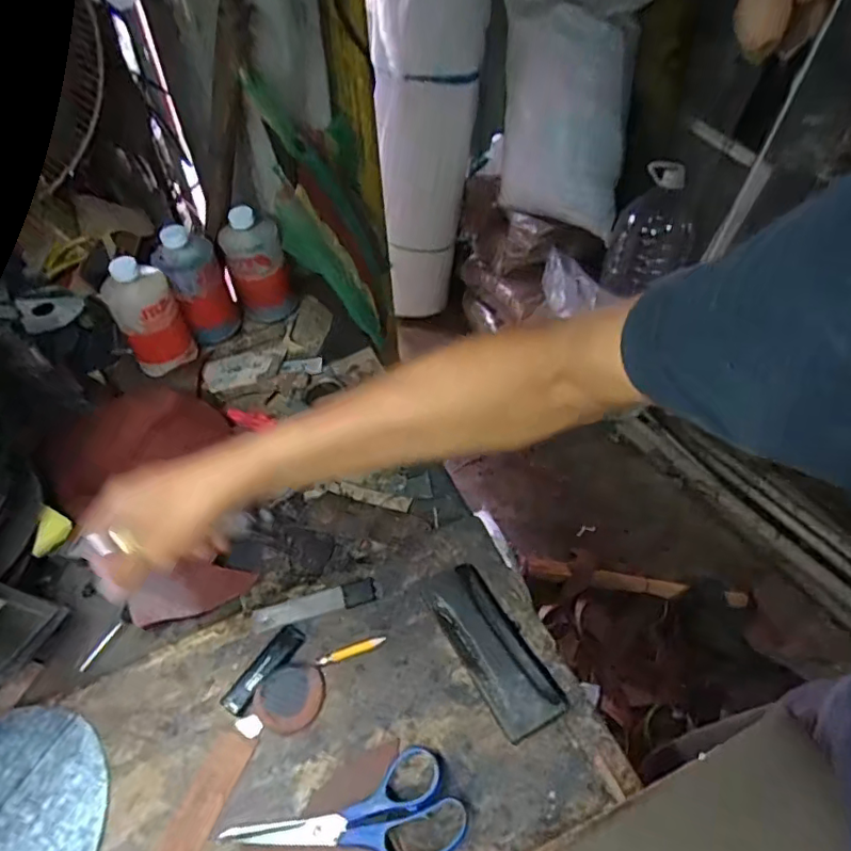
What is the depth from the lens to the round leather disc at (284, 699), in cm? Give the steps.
Edges: (252, 699), (324, 699)
Actual size across the view ≈ 5.9 cm
Size in pixels = 324 − 252 = 72 px
Focal length ≈ 610 px
Distance = focal length × actual size / size in pixels = 610 × 5.9 / 72 = 50.0 cm
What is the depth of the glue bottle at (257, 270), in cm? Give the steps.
Edges: (237, 205), (276, 322)
Actual size across the view ≈ 16.3 cm
Size in pixels = √((276 − 237)² + (322 − 205)²) = 123 px
Distance = focal length × actual size / size in pixels = 610 × 16.3 / 123 = 80.8 cm
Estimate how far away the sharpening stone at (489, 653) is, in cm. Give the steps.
Edges: (444, 571), (542, 728)
Actual size across the view ≈ 15.9 cm
Size in pixels = √((542 − 444)² + (728 − 571)²) = 185 px
Distance = focal length × actual size / size in pixels = 610 × 15.9 / 185 = 52.4 cm
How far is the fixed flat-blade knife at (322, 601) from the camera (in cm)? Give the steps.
Edges: (252, 622), (376, 588)
Actual size across the view ≈ 11.7 cm
Size in pixels = √((376 − 252)² + (622 − 588)²) = 129 px
Distance = focal length × actual size / size in pixels = 610 × 11.7 / 129 = 55.3 cm
